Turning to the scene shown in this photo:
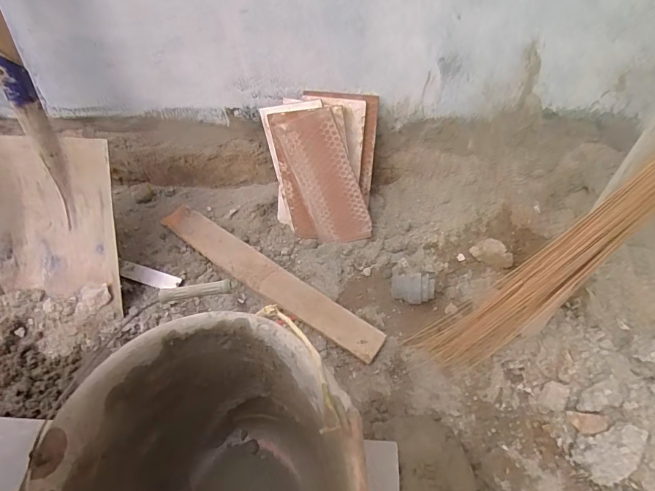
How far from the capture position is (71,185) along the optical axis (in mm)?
700

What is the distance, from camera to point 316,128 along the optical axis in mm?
685

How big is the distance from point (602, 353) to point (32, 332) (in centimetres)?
92.8

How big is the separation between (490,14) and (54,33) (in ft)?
2.293

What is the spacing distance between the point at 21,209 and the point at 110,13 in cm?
37.3

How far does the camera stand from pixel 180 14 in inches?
25.13

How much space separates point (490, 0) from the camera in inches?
23.67

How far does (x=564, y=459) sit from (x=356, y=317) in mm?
355

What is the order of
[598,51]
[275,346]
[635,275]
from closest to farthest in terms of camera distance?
1. [275,346]
2. [598,51]
3. [635,275]

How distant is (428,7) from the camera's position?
2.017 ft

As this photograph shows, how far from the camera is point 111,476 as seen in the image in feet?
1.303

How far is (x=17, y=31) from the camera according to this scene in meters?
0.679

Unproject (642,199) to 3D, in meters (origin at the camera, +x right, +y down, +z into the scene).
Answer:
(0.352, -0.052, 0.463)

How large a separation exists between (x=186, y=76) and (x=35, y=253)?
418 millimetres

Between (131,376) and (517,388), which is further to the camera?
(517,388)

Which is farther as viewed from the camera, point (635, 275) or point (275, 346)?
point (635, 275)

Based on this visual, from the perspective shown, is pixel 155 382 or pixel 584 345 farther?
pixel 584 345

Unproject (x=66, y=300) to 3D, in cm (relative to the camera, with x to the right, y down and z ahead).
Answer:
(-45.8, 9.7, 72.6)

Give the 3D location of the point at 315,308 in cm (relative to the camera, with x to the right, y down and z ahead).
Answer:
(-2.1, 10.9, 71.1)

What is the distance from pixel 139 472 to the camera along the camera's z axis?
0.430 metres

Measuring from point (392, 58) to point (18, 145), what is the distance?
625mm

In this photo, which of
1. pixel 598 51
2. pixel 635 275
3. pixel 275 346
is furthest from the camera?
pixel 635 275

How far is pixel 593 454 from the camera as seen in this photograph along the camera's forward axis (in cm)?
55.2
